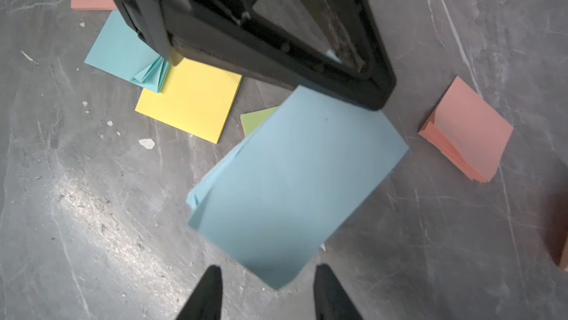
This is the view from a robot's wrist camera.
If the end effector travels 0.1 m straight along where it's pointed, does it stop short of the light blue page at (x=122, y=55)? yes
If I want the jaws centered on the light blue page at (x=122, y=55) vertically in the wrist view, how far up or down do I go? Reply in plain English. Roughly 0.042 m up.
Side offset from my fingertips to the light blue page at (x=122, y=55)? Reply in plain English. I'd say 0.125 m to the left.
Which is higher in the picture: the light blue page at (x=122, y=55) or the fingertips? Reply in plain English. The light blue page at (x=122, y=55) is higher in the picture.
